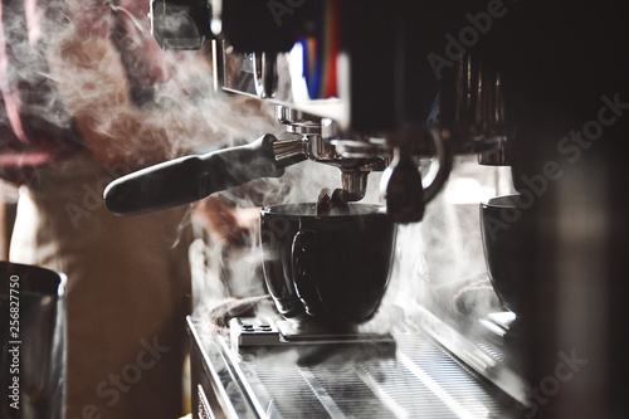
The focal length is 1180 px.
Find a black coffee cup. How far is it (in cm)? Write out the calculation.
Pixel: (327, 262)
Opposite edges: (262, 249), (389, 273)
Apparent size = sqrt((389 - 262)^2 + (273 - 249)^2) = 129 px
Physical size ≈ 8.7 cm
Depth = focal length * physical size / apparent size = 1180 * 8.7 / 129 = 79.6 cm
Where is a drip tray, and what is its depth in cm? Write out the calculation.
Pixel: (340, 380)
Opposite edges: (194, 373), (513, 400)
Apparent size = sqrt((513 - 194)^2 + (400 - 373)^2) = 320 px
Physical size ≈ 20.6 cm
Depth = focal length * physical size / apparent size = 1180 * 20.6 / 320 = 76.0 cm
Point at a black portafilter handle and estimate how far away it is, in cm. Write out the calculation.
Pixel: (191, 178)
Opposite edges: (105, 201), (273, 155)
Apparent size = sqrt((273 - 105)^2 + (201 - 155)^2) = 174 px
Physical size ≈ 12.0 cm
Depth = focal length * physical size / apparent size = 1180 * 12.0 / 174 = 81.4 cm
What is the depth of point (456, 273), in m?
0.863
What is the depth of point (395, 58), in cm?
57.6
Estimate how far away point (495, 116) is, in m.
0.642
